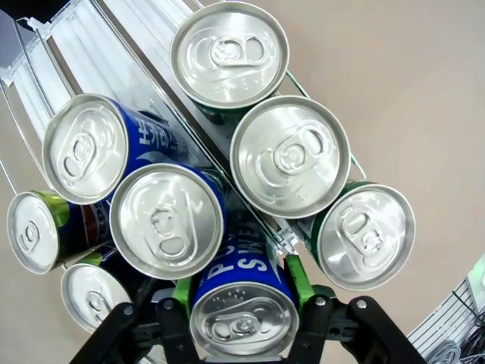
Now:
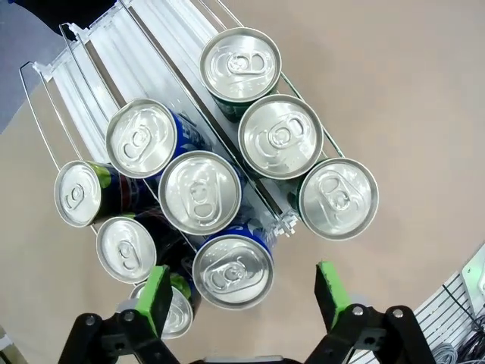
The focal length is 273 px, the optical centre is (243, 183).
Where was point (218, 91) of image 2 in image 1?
[198, 92]
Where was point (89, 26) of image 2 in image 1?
[50, 20]
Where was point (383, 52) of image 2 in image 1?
[391, 38]
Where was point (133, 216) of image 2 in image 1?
[100, 260]
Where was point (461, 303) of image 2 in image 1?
[464, 300]
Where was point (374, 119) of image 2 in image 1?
[384, 115]
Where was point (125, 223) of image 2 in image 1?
[90, 270]
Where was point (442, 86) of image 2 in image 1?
[453, 76]
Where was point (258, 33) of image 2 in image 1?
[252, 9]
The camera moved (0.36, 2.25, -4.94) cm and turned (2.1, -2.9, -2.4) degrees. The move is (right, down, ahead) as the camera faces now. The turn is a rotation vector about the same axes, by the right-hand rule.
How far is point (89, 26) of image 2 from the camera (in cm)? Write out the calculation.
In image 1: (50, 20)
Lens distortion: too large to triangulate
Depth ≈ 29.7 cm
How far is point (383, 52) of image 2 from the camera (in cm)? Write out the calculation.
In image 1: (391, 38)
Lens distortion: too large to triangulate
Depth ≈ 28.8 cm
